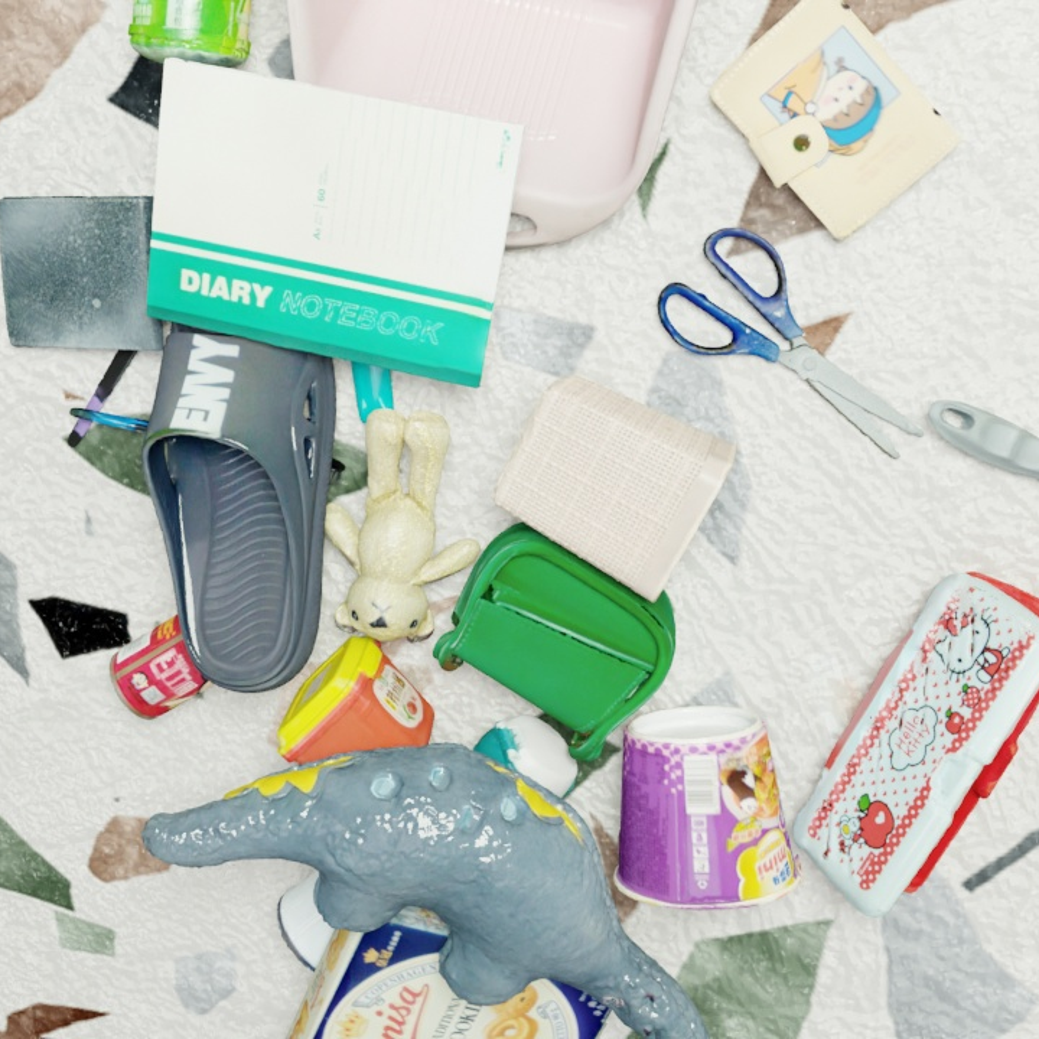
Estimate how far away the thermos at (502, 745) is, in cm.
86.7
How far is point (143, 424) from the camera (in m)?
0.85
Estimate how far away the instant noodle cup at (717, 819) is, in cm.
79.8
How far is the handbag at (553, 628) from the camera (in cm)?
80.9
